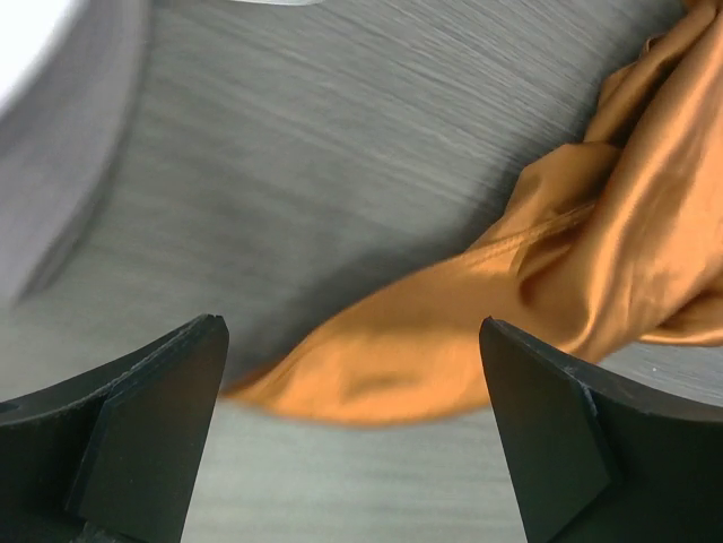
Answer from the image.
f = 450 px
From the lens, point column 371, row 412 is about 20 cm away.
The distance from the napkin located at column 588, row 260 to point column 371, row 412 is 12 cm.
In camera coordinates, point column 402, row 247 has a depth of 22 cm.
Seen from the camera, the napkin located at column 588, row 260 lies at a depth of 21 cm.
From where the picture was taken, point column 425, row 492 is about 24 cm away.
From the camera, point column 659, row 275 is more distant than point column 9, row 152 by 9 cm.
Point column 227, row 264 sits 19 cm from the camera.
